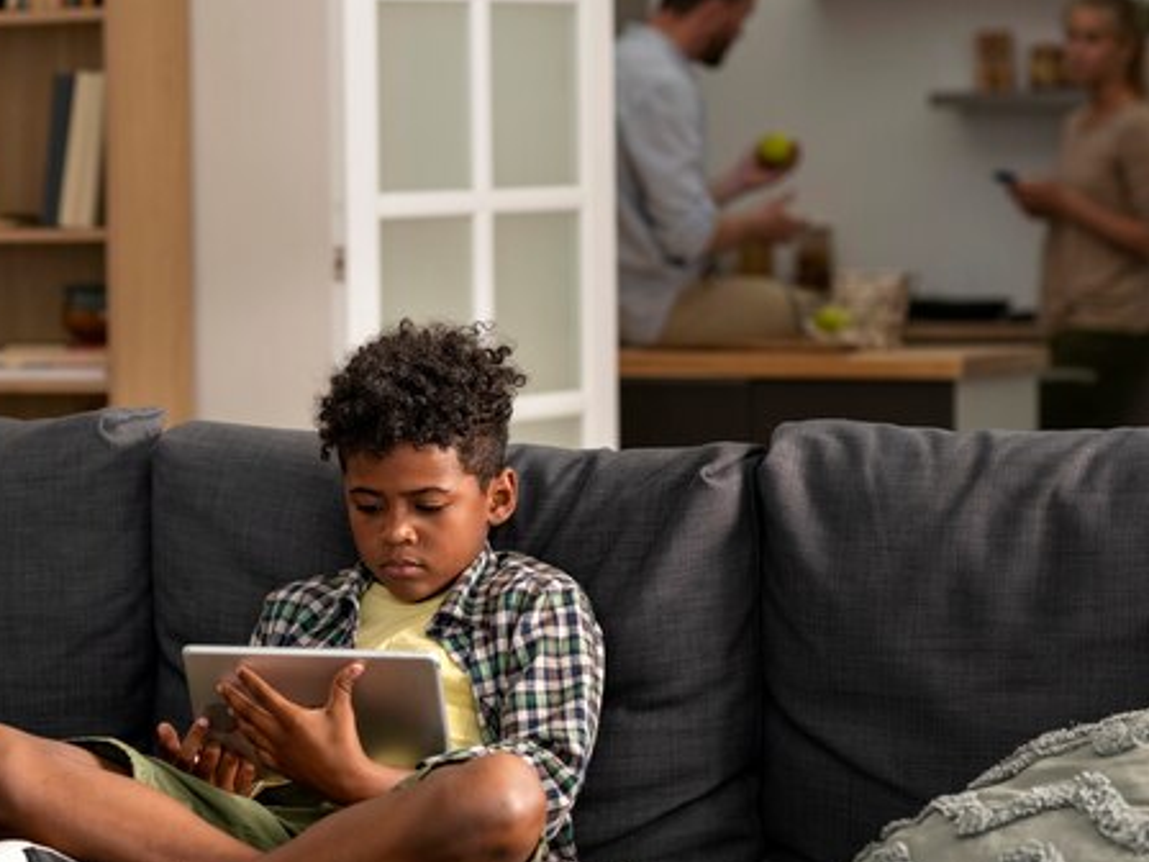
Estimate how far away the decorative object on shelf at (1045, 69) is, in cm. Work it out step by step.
Edges: (1048, 42), (1048, 91)
Real span ≈ 14.0 cm
Span in pixels = 91 - 42 = 49 px
Focal length ≈ 2730 px
Depth = focal length * real span / span in pixels = 2730 * 14.0 / 49 = 780.0 cm
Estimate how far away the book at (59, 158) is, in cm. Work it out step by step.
Edges: (65, 72), (47, 224)
Real span ≈ 30.3 cm
Span in pixels = sqrt((65 - 47)^2 + (224 - 72)^2) = 153 px
Depth = focal length * real span / span in pixels = 2730 * 30.3 / 153 = 540.6 cm
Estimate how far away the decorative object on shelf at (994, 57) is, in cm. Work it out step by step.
Edges: (993, 28), (995, 93)
Real span ≈ 18.7 cm
Span in pixels = sqrt((995 - 993)^2 + (93 - 28)^2) = 65 px
Depth = focal length * real span / span in pixels = 2730 * 18.7 / 65 = 785.4 cm
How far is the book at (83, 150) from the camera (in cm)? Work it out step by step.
Edges: (95, 72), (75, 229)
Real span ≈ 31.2 cm
Span in pixels = sqrt((95 - 75)^2 + (229 - 72)^2) = 158 px
Depth = focal length * real span / span in pixels = 2730 * 31.2 / 158 = 539.1 cm
